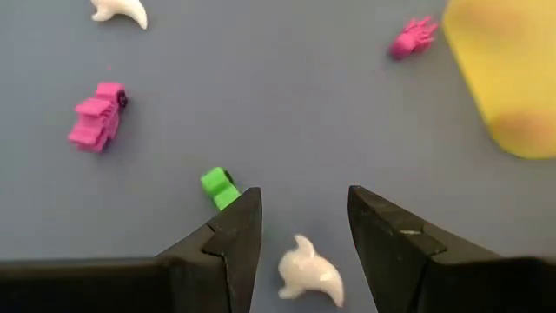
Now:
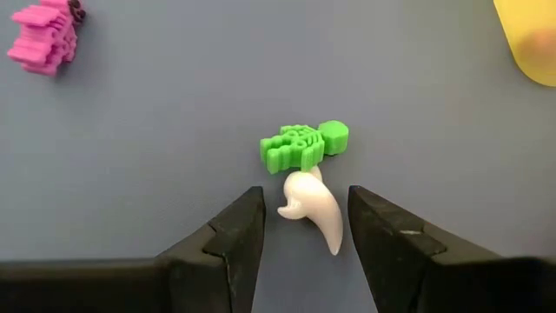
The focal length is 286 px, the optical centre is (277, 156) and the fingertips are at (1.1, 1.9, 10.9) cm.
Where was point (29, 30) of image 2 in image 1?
[86, 118]
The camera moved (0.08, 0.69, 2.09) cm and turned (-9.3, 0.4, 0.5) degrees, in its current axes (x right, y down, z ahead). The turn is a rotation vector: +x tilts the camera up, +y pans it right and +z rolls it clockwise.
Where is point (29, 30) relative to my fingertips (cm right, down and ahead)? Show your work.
Same point in image 1: (86, 118)
Lens distortion: small
Corrected for the turn = (86, 118) rotated by (9.3, -0.4, -0.5) degrees = (76, 71)
Parallax in x = 76 − 29 = 47 px
Pixels from centre = 76 − 277 = -201 px
Depth = (focal length × move right − pixels from centre × move ahead) / parallax = (286 × 0.08 − (-201) × 2.09) / 47 = (22.88 − (-420.09)) / 47 = 442.97 / 47 = 9.4 cm
Right of the camera = (x − centre x) × depth / focal length = (29 − 277) × 9.4 / 286 = -8.2 cm
Down from the camera = (y − centre y) × depth / focal length = (30 − 156) × 9.4 / 286 = -4.1 cm
From the fingertips = (right, down, depth) − fingertips = (-8.2, -4.1, 9.4) − (1.1, 1.9, 10.9) = (-9.3, -6.0, -1.5) cm
Is that point where the fingertips would close? no
